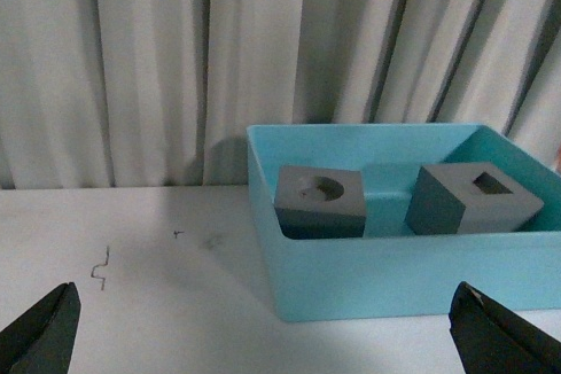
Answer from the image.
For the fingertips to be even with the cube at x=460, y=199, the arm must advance 317mm.
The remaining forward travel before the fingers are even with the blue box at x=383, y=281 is 227mm.
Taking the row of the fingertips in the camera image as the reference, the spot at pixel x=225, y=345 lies below it.
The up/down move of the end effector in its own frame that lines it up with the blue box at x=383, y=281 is 197mm down.
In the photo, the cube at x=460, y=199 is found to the right of the gripper.
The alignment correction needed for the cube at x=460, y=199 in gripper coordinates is 241mm right and 168mm down.
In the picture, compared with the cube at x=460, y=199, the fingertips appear lower.
